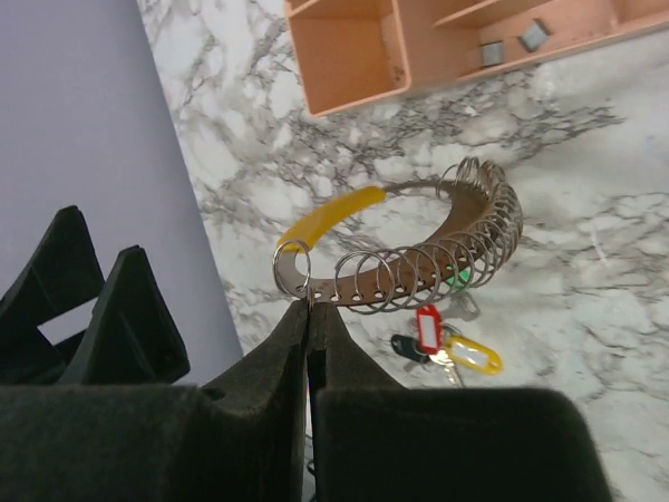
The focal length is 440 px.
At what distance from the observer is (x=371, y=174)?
383mm

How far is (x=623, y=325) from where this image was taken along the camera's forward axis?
10.69 inches

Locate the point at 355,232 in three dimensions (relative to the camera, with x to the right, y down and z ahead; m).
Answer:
(0.020, -0.018, 0.423)

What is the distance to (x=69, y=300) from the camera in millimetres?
311

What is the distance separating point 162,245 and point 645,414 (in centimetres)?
60.7

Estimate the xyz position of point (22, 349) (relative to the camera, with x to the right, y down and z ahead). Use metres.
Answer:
(-0.208, 0.066, 0.288)

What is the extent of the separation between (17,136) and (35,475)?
2.141 feet

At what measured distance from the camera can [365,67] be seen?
31.3cm

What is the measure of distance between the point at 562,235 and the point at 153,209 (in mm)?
558

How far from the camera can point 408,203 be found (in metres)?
0.364

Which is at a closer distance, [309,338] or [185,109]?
[309,338]

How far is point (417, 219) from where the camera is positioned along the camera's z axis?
0.363 m

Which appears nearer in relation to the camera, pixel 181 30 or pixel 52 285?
pixel 52 285

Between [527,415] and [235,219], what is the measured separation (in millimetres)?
572

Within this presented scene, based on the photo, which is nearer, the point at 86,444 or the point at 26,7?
the point at 86,444

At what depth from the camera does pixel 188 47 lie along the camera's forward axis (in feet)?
1.737

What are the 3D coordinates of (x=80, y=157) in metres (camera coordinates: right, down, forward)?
(-0.342, -0.125, 0.586)

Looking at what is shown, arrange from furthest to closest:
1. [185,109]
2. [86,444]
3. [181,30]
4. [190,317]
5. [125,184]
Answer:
[190,317] > [125,184] > [185,109] > [181,30] > [86,444]

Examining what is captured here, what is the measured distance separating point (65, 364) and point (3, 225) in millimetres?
361

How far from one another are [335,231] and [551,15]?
262mm

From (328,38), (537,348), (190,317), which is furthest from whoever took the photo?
(190,317)

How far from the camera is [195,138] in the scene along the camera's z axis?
0.590 meters

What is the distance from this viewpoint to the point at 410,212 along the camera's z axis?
366mm
